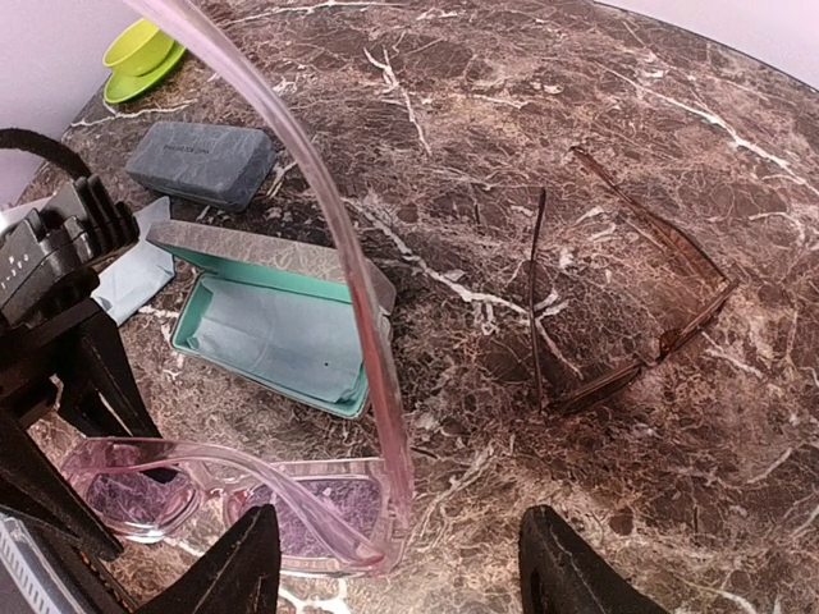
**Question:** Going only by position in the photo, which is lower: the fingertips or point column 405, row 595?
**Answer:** point column 405, row 595

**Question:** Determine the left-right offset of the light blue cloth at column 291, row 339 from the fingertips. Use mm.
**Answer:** left: 72

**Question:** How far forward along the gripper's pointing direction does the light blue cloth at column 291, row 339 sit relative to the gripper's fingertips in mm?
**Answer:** 188

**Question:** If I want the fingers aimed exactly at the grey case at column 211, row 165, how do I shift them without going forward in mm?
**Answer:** left: 155, then up: 52

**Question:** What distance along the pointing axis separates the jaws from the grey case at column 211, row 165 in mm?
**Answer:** 285

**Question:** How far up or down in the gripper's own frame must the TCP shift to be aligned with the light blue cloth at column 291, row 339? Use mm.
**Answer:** down: 56

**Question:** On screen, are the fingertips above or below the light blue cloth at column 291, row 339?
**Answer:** below

